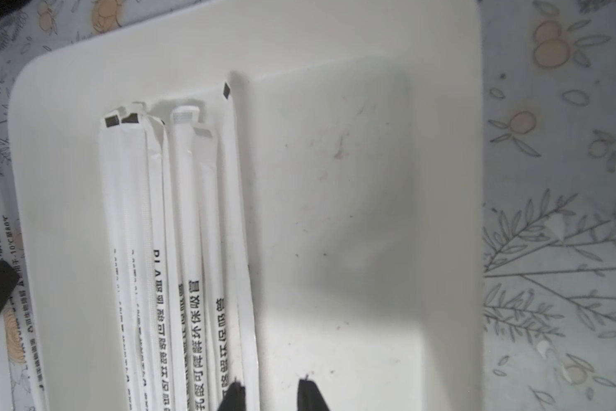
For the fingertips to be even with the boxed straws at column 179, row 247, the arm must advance 6.9 centimeters.
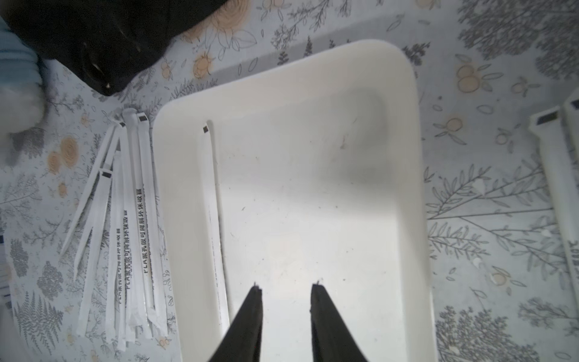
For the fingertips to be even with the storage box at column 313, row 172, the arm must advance 8.4 centimeters.
